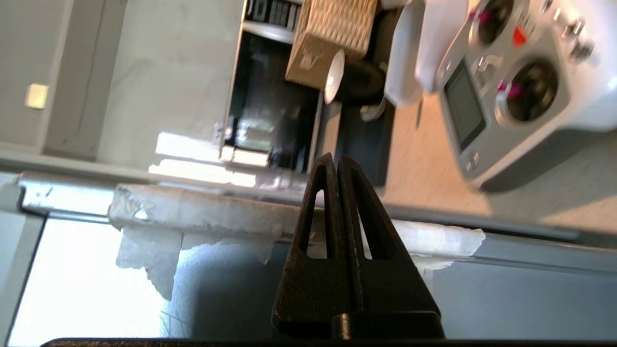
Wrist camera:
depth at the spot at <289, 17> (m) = 0.922
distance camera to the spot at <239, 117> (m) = 0.977
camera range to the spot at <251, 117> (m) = 0.985
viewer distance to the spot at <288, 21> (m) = 0.922
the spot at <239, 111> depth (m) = 0.973
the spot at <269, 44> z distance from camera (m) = 0.946
